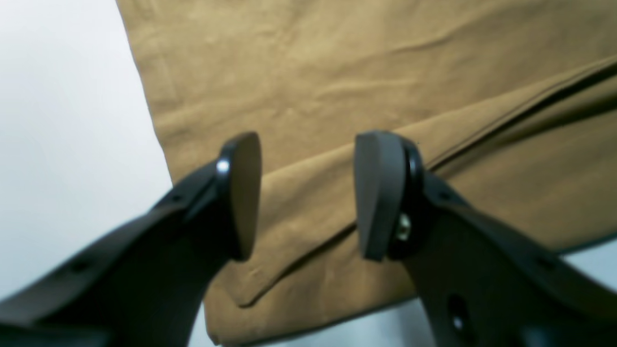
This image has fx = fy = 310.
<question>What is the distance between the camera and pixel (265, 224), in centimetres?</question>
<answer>19.2 cm.</answer>
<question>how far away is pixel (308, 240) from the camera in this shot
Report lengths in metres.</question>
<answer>0.188 m.</answer>
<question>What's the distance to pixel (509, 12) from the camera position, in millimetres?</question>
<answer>195 mm.</answer>
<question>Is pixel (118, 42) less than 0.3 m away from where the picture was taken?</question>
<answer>Yes.</answer>
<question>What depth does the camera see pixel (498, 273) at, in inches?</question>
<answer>2.3 in.</answer>
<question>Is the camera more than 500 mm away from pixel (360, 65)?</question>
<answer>No.</answer>
